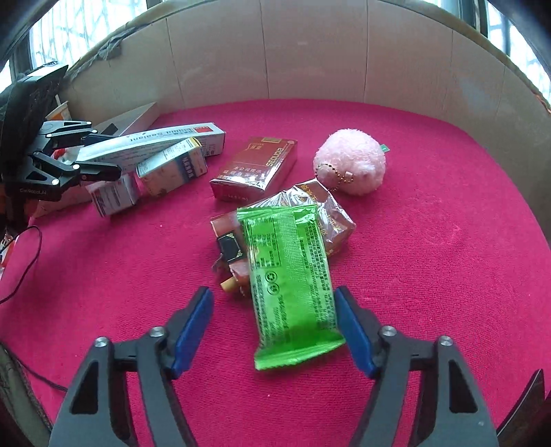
How far away from the viewer does the red cigarette box at x=255, y=169 sit? 0.174 metres.
Estimate the camera's range to the pink plush keychain at x=351, y=162. 0.148 metres.
Tell me the depth offset from the green snack packet at x=293, y=285 to the spot at x=202, y=230. 0.059 metres.
Find the distance between the crumpled brown pack at x=327, y=217 and the camera. 0.139 metres.
Please compare the spot at x=210, y=259 and the spot at x=248, y=169 and say which is nearer to the camera. The spot at x=210, y=259.
Is it the spot at x=127, y=232 or the spot at x=171, y=119 that's closer to the camera? The spot at x=127, y=232.
